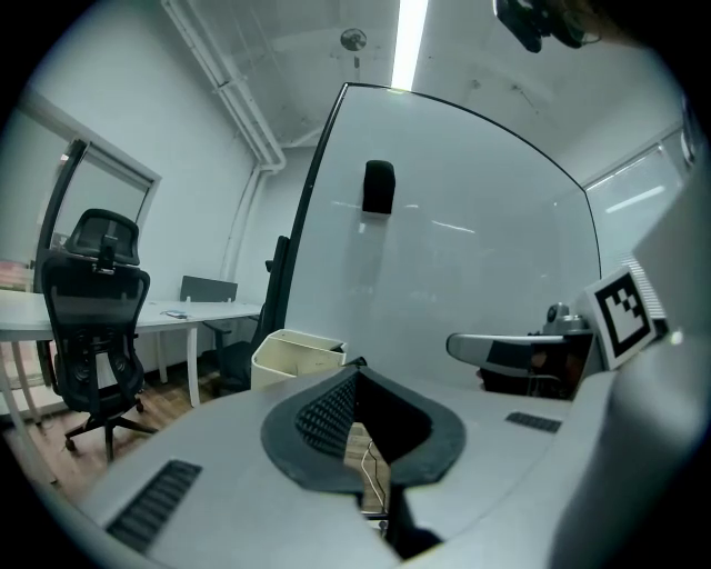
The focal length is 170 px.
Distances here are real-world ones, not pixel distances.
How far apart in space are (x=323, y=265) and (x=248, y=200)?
8.174 ft

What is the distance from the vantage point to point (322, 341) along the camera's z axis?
0.929 ft

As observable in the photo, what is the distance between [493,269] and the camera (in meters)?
0.296

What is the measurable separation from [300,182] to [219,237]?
1.286 meters

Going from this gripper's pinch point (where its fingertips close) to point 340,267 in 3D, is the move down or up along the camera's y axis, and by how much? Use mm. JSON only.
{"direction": "up", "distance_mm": 86}

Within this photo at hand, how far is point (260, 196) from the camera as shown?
81.86 inches

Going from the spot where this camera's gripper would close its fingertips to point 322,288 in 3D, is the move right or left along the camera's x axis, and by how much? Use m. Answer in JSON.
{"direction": "left", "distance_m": 0.065}

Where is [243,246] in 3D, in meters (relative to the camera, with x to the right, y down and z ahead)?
(-1.529, -0.542, 2.030)

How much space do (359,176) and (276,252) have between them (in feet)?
0.737

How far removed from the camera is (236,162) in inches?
63.89

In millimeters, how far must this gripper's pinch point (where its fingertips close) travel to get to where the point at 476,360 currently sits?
98

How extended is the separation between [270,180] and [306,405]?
2878mm

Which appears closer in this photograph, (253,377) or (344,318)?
(253,377)

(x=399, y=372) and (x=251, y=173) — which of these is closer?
(x=399, y=372)

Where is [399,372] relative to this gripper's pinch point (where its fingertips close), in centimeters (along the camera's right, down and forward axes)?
(7.4, 10.9, 17.4)

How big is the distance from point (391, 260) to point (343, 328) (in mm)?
148

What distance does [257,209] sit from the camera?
2.068 meters

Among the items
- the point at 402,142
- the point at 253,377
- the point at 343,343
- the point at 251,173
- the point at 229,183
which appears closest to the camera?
the point at 253,377

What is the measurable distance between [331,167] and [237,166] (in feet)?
7.965

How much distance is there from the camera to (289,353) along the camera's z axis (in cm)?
23.3

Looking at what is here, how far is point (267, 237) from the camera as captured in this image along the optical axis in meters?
2.019

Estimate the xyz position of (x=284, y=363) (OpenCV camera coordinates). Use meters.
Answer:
(-0.107, 0.120, 0.231)

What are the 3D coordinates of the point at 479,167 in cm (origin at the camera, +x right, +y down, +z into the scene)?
(31.5, -30.0, 31.4)

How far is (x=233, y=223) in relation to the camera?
186.1cm

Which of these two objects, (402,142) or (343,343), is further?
(402,142)

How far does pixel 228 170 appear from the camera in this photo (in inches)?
61.27

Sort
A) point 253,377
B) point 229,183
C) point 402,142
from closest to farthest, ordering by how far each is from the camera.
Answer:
point 253,377, point 402,142, point 229,183
